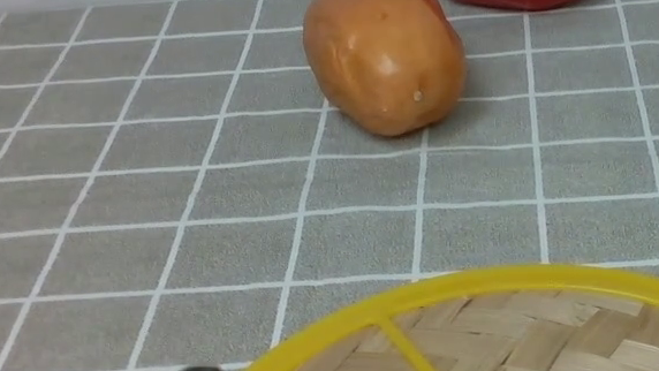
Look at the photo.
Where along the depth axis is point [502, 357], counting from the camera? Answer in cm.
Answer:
29.9 cm
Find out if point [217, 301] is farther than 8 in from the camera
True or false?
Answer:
True
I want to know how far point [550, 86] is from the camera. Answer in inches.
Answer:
17.6 in
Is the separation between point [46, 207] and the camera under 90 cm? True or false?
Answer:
True
